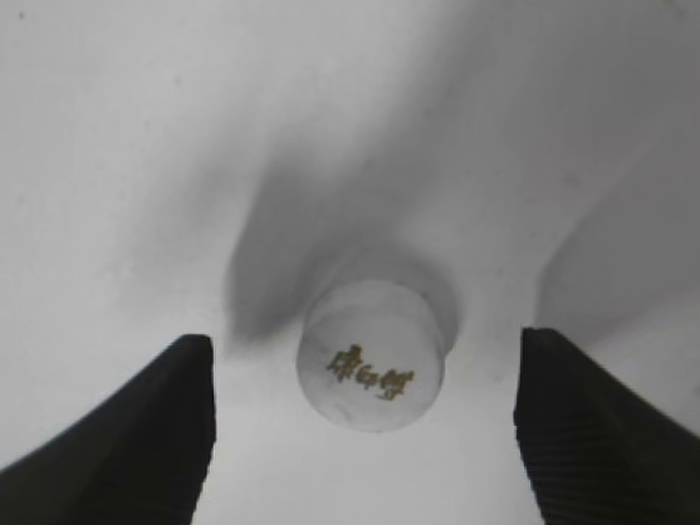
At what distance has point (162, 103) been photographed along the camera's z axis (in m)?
0.12

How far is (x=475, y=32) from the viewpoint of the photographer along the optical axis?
0.11 m

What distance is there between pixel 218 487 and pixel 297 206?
78mm

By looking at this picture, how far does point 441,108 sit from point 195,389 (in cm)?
6.6

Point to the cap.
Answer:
(371, 361)

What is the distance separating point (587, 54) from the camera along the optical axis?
10.4cm

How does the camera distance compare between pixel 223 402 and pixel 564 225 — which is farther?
pixel 223 402

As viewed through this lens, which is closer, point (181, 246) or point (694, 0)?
point (694, 0)

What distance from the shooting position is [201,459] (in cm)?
11.3

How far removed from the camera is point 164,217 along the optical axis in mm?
130

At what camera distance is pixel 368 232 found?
12.5 centimetres

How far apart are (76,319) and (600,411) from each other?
113 millimetres

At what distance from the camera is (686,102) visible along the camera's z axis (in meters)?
0.10

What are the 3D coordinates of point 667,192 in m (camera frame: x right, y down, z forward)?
(0.058, -0.013, 0.112)

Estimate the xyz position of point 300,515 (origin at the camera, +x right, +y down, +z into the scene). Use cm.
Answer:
(-1.2, 6.2, 15.5)

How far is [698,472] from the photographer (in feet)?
0.24

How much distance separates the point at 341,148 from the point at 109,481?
0.227 feet

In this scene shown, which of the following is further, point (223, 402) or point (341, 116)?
point (223, 402)
